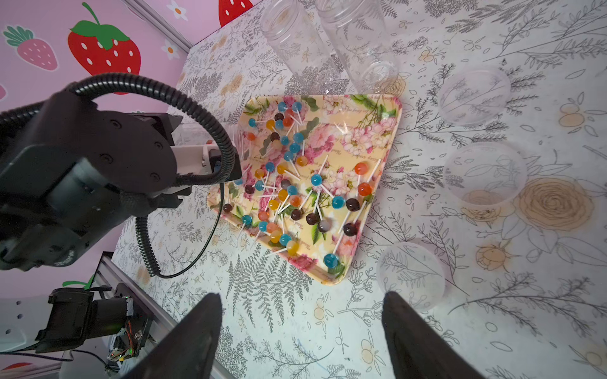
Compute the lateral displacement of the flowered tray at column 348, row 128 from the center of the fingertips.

right: 6.3 cm

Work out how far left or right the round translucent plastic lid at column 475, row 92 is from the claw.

right: 17.4 cm

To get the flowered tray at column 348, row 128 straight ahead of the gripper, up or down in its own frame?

up

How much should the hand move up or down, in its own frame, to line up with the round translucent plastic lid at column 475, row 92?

up: 7.1 cm

